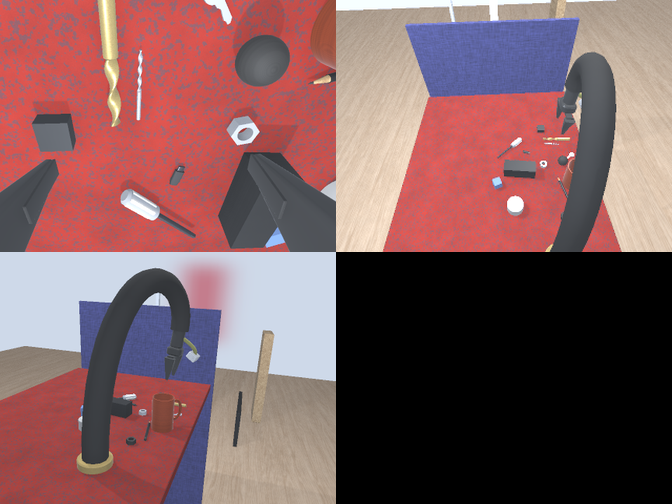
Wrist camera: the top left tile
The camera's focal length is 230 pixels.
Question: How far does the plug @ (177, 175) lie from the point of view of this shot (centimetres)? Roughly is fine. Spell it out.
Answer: Twenty-eight centimetres

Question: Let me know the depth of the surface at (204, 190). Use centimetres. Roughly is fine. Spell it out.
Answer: Thirty-one centimetres

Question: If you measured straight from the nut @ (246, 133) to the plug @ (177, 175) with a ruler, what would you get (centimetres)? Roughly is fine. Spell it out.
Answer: Nine centimetres

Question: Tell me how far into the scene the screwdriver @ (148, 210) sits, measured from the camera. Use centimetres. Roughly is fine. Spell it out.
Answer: Twenty-eight centimetres

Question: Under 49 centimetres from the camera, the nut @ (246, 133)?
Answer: Yes

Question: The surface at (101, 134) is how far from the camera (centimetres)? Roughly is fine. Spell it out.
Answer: Twenty-three centimetres

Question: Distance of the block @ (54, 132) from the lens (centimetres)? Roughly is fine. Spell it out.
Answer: Twenty centimetres

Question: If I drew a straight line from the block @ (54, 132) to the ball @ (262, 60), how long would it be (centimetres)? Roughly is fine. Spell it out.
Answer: Eighteen centimetres

